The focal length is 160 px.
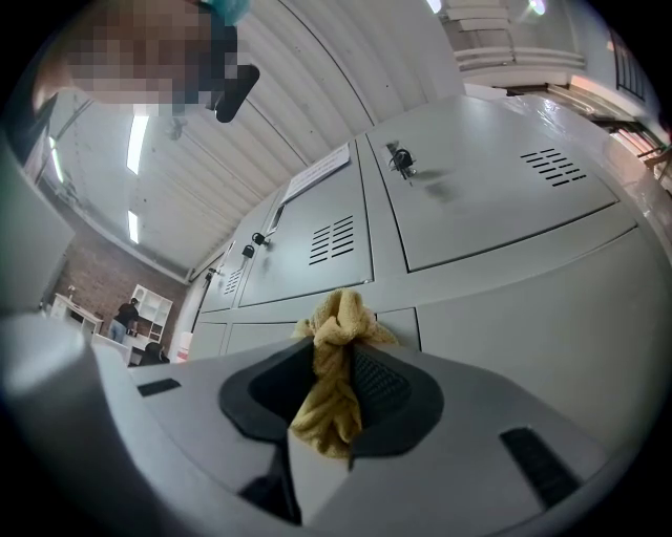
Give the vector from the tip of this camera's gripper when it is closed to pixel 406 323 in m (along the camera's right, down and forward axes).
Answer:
(0.060, -0.009, 0.001)

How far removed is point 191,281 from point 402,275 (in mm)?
5044

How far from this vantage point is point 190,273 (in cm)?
327.1

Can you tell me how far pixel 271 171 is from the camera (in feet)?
4.759

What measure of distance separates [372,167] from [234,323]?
0.368m

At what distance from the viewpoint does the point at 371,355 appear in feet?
0.251

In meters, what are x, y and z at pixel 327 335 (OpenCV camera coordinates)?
(-0.005, 0.046, 0.098)

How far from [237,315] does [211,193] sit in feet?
7.104

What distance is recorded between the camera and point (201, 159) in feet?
4.001

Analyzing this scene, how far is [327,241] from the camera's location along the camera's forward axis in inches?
8.20

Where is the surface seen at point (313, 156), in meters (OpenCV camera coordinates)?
(-0.203, -1.018, 1.326)

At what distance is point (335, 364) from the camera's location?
0.310 feet

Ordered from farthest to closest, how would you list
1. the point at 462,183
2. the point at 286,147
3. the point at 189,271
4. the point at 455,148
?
the point at 189,271 → the point at 286,147 → the point at 455,148 → the point at 462,183

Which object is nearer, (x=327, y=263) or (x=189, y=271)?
(x=327, y=263)

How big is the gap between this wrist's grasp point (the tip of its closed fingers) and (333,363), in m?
0.018

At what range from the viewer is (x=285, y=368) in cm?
6.8

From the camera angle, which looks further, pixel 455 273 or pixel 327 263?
pixel 327 263

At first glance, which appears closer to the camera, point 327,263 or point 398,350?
point 398,350

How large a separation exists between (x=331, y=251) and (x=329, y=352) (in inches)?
4.87

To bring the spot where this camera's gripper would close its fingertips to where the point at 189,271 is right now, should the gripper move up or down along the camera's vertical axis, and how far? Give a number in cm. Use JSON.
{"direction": "down", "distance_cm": 12.6}

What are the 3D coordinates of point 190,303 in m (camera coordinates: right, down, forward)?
(-3.227, 0.882, 2.774)

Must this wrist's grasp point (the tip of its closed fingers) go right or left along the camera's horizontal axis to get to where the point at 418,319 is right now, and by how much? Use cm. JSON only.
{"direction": "right", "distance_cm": 6.7}

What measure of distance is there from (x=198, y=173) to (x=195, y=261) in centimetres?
257.1

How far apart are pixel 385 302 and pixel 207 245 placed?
11.316 ft

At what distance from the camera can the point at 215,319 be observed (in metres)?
0.315

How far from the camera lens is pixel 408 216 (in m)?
0.152

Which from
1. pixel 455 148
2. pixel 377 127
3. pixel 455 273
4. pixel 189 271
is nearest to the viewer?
pixel 455 273
